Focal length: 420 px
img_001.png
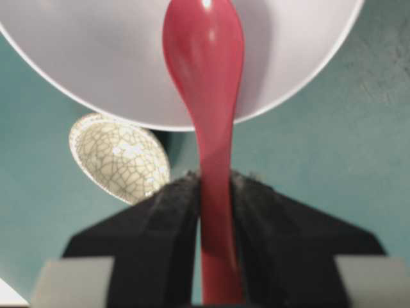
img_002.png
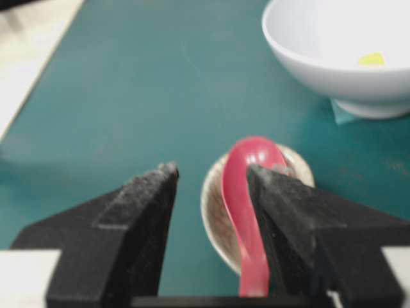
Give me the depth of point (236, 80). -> 403 mm.
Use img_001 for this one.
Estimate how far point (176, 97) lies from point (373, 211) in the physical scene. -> 190 mm.
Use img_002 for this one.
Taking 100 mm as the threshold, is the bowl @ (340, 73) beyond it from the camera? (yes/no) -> Yes.
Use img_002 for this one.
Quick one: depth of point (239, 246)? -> 248 mm.
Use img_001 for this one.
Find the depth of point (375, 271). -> 76 mm.
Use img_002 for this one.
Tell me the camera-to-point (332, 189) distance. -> 269 mm.
